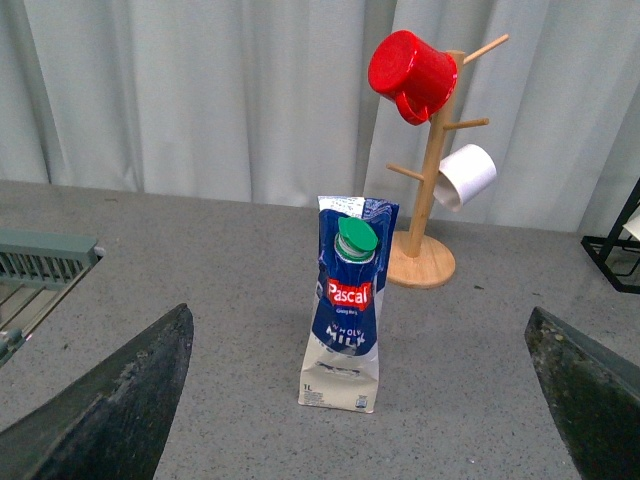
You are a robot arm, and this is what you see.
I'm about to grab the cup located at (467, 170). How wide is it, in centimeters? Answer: Something like 8.7 centimeters.
